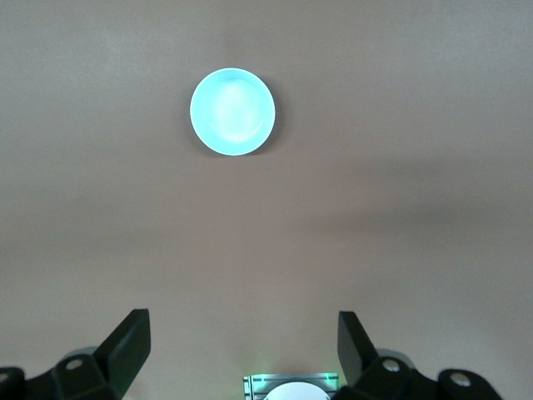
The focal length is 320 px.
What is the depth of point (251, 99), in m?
0.492
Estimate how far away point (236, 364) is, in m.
0.657
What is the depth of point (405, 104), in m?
0.494
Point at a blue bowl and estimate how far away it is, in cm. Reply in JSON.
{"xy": [233, 112], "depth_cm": 49.8}
